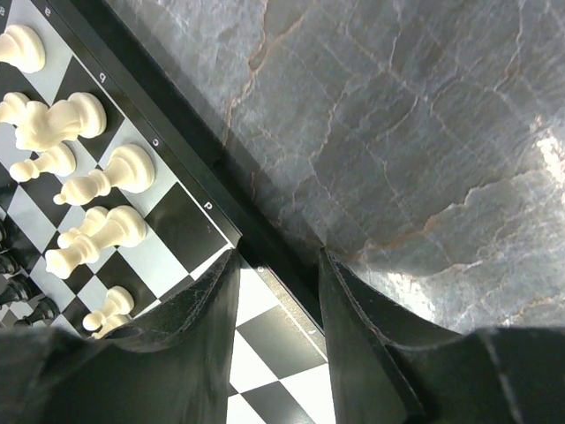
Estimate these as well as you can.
point column 306, row 378 camera depth = 16.2 centimetres
point column 403, row 23 depth (from camera) = 10.7 centimetres
Distance (point column 403, row 23, point column 438, row 215) = 6.0 centimetres
